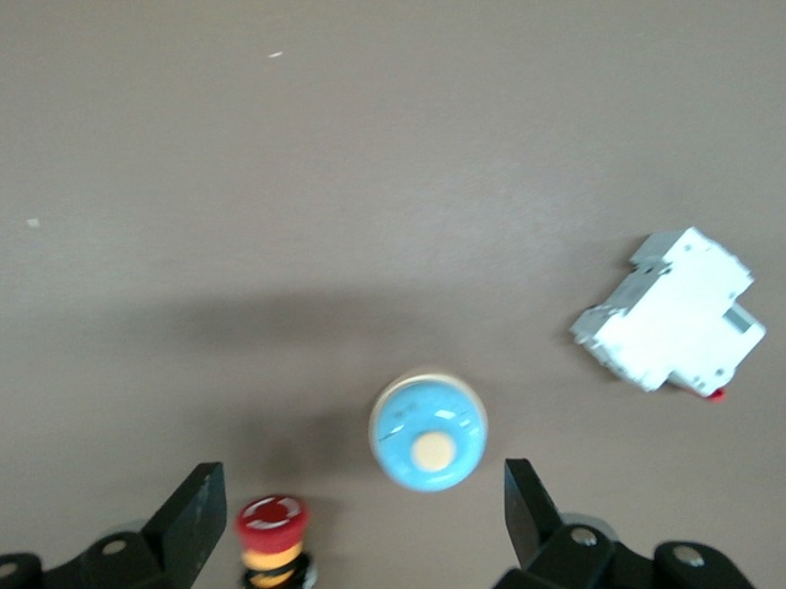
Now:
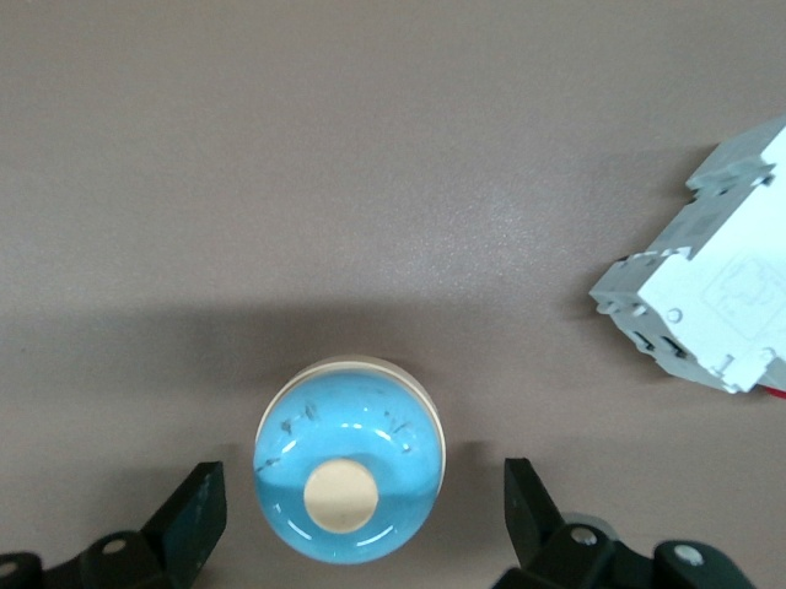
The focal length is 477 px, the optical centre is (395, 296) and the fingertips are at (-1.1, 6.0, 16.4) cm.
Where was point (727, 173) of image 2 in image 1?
[650, 260]
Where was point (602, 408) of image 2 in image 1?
[578, 398]
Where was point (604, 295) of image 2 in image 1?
[578, 331]
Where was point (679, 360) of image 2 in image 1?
[620, 372]
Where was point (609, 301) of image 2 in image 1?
[581, 336]
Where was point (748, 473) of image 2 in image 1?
[667, 436]
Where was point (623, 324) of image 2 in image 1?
[589, 350]
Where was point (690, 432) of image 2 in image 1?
[632, 412]
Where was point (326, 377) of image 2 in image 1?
[416, 386]
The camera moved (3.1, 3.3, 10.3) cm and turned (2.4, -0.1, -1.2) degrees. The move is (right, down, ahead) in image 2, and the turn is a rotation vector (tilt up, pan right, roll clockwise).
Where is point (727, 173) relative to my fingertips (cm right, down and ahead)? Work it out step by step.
In image 1: (650, 260)
Lens distortion: small
Without the rotation = (650, 260) rotated by (-2.4, 0.1, 1.2) degrees = (651, 285)
Parallax in y = 285 - 173 = 112 px
Pixels from centre = 285 - 296 = -11 px
Depth = (focal length * move down - pixels from centre * move ahead) / parallax = (477 * 3.3 - (-11) * 10.3) / 112 = (1574.1 - (-113.3)) / 112 = 1687.4 / 112 = 15.1 cm
Right of the camera ~ 10.7 cm
Down from the camera ~ -3.9 cm
From the fingertips = (right, down, depth) - fingertips = (10.7, -3.9, 15.1) - (-1.1, 6.0, 16.4) = (11.8, -9.9, -1.3) cm
Between the fingers? no
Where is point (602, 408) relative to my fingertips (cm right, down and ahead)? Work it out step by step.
In image 1: (578, 398)
Lens distortion: small
Without the rotation = (578, 398) rotated by (-2.4, 0.1, 1.2) degrees = (578, 423)
Parallax in x = 578 - 602 = -24 px
Pixels from centre = 578 - 395 = 183 px
Depth = (focal length * move right - pixels from centre * move ahead) / parallax = (477 * 3.1 - 183 * 10.3) / (-24) = (1478.7 - 1884.9) / (-24) = -406.2 / (-24) = 16.9 cm
Right of the camera = (x - centre x) * depth / focal length = (602 - 395) * 16.9 / 477 = 7.3 cm
Down from the camera = (y - centre y) * depth / focal length = (408 - 296) * 16.9 / 477 = 4.0 cm
From the fingertips = (right, down, depth) - fingertips = (7.3, 4.0, 16.9) - (-1.1, 6.0, 16.4) = (8.4, -2.0, 0.5) cm
Between the fingers? no
